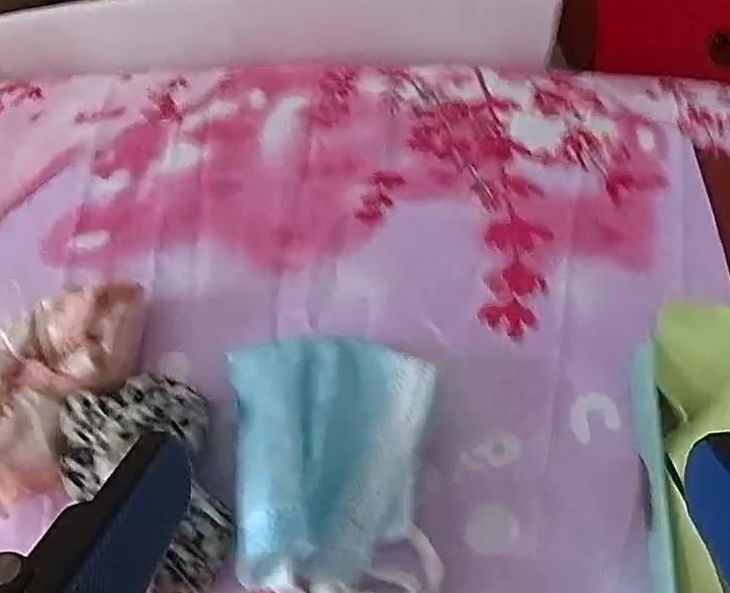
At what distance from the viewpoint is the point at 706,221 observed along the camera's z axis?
0.275 meters

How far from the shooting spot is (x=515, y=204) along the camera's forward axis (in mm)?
283

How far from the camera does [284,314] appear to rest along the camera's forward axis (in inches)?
10.02

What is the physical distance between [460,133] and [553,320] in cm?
11.5

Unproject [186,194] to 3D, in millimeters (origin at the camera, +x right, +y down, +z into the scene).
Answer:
(-87, -48, 291)

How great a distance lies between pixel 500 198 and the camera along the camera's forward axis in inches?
11.24

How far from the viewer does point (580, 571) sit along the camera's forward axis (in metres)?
0.191

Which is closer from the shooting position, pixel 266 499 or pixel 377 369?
pixel 266 499

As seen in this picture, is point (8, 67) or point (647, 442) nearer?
point (647, 442)

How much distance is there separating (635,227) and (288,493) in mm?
202

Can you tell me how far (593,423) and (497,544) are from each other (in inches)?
2.39

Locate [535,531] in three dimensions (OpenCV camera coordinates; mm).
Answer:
(57, 82, 201)

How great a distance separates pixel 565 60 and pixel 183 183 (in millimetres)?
317

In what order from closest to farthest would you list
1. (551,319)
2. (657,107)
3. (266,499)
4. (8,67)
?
(266,499) < (551,319) < (657,107) < (8,67)

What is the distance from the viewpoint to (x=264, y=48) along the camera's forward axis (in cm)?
36.0

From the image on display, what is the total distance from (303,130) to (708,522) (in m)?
0.271

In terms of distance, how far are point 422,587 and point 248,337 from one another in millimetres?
119

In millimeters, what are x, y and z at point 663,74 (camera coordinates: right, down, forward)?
(216, -162, 398)

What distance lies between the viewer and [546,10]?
0.335 metres

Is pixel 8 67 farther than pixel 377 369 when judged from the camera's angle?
Yes

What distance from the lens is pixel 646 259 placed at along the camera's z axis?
0.867ft

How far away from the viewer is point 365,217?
28.1cm

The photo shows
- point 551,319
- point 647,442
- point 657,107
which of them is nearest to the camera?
point 647,442
